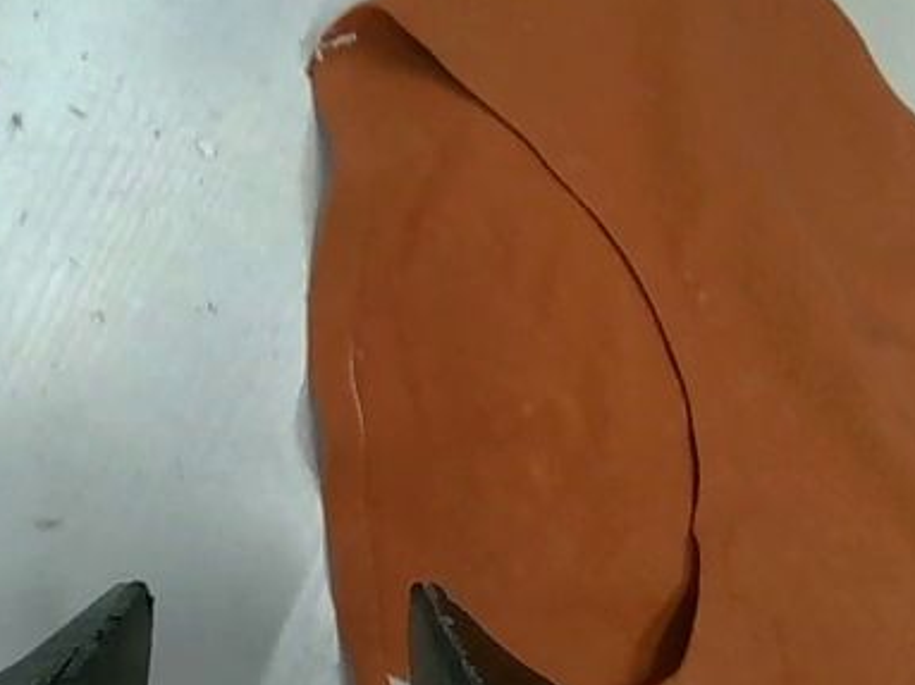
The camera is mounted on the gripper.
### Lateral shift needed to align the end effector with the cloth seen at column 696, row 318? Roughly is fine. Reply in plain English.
The lateral move that lines the hand up with the cloth seen at column 696, row 318 is 89 millimeters to the right.

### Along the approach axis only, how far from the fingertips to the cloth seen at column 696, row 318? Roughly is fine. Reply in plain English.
The forward distance from the fingertips along the gripper's pointing direction to the cloth seen at column 696, row 318 is 76 millimeters.

